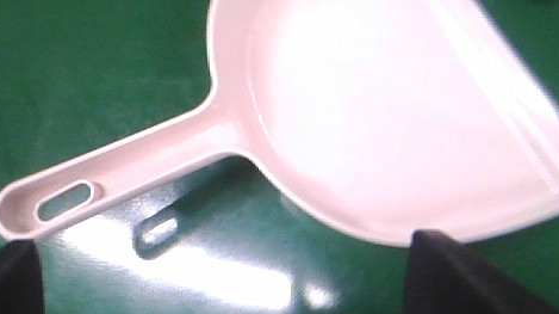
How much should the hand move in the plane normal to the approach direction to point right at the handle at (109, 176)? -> 0.054 metres to the left and 0.060 metres down
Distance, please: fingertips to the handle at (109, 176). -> Around 0.185 metres
